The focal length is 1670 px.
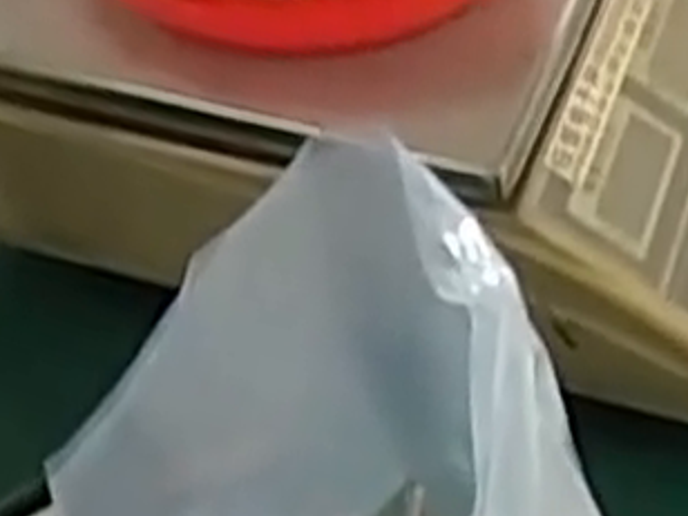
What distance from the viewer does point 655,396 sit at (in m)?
0.55

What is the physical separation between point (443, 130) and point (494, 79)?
3.1 centimetres

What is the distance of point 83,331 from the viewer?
0.62 metres

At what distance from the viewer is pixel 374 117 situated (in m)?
0.54

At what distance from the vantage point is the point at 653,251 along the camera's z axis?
552 millimetres

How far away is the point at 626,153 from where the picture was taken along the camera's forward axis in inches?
22.54

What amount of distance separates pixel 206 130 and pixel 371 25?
2.66 inches

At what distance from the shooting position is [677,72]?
611mm

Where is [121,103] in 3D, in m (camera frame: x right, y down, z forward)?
(-0.075, -0.052, 0.565)

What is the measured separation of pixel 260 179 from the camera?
56.0cm

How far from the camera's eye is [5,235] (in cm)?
62.1

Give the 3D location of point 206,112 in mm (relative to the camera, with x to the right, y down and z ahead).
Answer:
(-46, -48, 554)

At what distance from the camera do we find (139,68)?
0.56 metres

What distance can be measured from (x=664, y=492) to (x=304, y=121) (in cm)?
18.1

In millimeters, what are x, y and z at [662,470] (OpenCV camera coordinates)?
(109, 73, 578)

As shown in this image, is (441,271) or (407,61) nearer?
(441,271)

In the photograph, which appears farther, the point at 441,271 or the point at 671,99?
the point at 671,99

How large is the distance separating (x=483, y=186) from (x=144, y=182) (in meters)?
0.13

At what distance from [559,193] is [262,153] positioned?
99 millimetres

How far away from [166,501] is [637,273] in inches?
8.82
